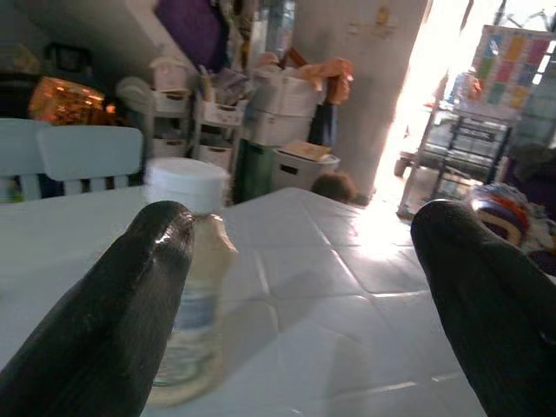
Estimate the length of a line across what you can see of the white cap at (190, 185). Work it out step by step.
True size ~ 3.6 cm
Opposite edges: (147, 175), (223, 193)
Apparent size = sqrt((223 - 147)**2 + (193 - 175)**2) = 78 px
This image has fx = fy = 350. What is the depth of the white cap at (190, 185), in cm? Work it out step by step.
Depth = focal length * true size / apparent size = 350 * 3.6 / 78 = 16.2 cm
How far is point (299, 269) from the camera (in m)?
0.382
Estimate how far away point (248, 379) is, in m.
0.225
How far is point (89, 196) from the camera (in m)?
1.034
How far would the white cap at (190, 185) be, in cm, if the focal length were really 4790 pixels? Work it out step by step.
Depth = focal length * true size / apparent size = 4790 * 3.6 / 78 = 221.1 cm
